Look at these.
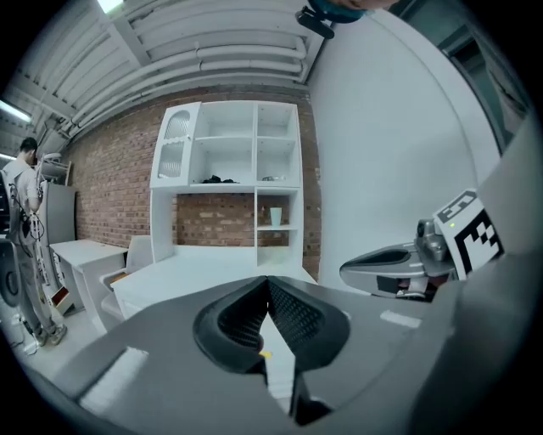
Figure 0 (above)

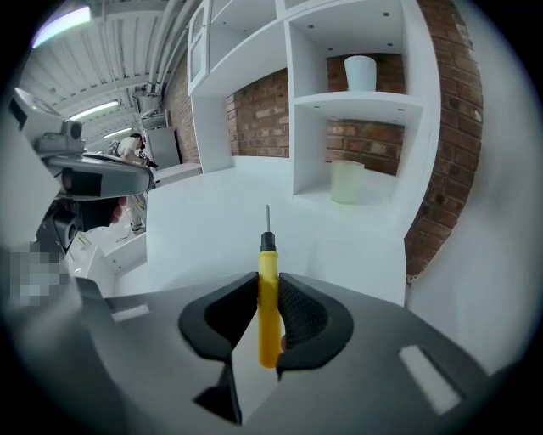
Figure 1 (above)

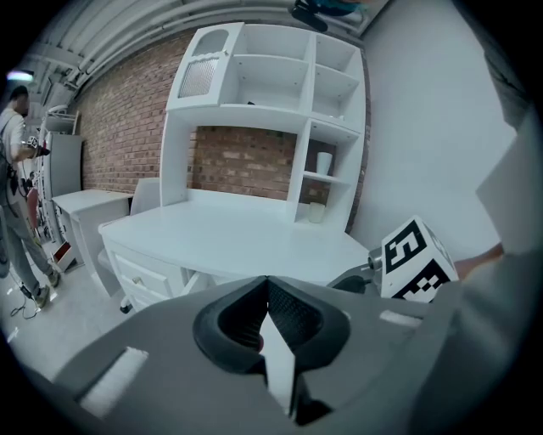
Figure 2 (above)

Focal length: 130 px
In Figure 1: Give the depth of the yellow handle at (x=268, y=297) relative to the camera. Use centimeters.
10.4
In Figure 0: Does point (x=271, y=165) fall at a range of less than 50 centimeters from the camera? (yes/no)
no
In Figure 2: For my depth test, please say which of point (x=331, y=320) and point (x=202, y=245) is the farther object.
point (x=202, y=245)
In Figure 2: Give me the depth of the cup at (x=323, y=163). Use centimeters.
62.2
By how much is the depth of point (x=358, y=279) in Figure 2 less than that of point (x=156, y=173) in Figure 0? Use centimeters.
50.3
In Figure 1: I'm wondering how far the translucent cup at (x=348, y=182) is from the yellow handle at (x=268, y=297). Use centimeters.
29.3
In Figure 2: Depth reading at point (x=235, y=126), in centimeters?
69.9
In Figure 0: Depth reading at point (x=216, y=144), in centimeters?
80.0
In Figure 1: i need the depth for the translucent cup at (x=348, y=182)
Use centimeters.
27.2
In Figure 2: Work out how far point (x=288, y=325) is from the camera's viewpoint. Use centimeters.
7.9
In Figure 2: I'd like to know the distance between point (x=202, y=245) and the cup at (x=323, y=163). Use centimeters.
66.3
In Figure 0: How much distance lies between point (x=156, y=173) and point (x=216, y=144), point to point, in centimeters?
46.7
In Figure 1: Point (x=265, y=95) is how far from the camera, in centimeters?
57.7
